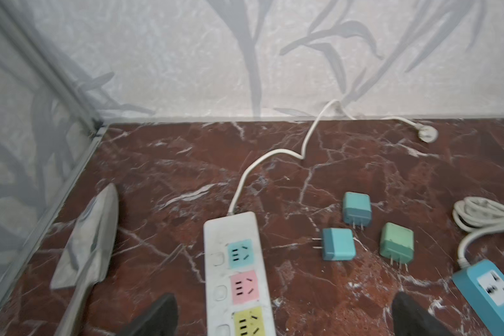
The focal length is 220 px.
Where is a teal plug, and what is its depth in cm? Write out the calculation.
Pixel: (356, 202)
Endpoints: (357, 193), (357, 224)
Size in pixels = 224 - 193 = 31 px
Actual size ≈ 5.0 cm
Distance from the camera = focal length × actual size / size in pixels = 220 × 5.0 / 31 = 35.5 cm
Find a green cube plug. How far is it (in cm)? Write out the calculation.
Pixel: (397, 237)
Endpoints: (394, 260), (401, 226)
Size in pixels = √((401 - 394)² + (260 - 226)²) = 35 px
Actual size ≈ 5.1 cm
Distance from the camera = focal length × actual size / size in pixels = 220 × 5.1 / 35 = 32.1 cm
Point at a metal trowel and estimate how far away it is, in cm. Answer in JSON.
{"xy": [86, 255], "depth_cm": 31.8}
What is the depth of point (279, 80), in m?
0.48
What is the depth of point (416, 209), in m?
0.39
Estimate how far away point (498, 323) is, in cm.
27.5
